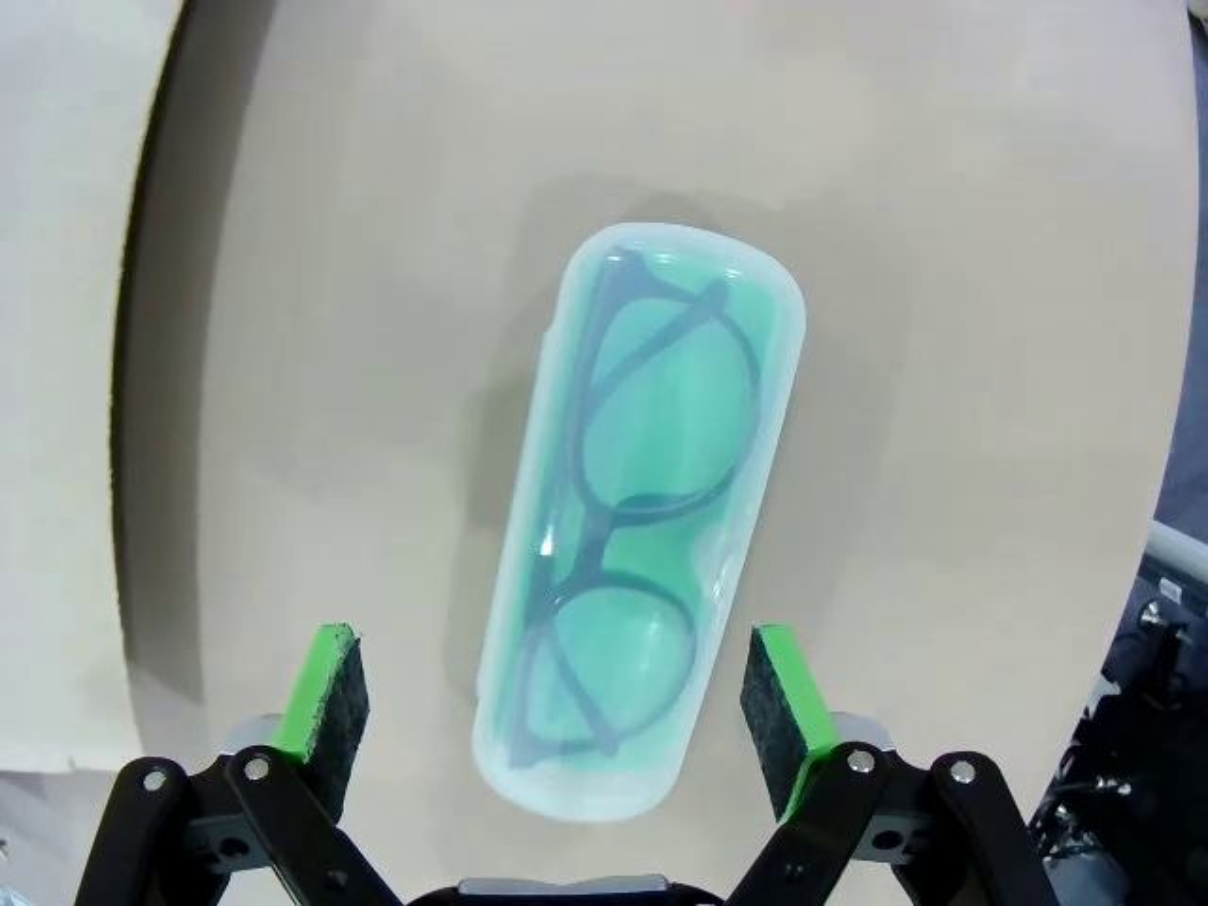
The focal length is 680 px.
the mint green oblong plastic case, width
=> 68mm
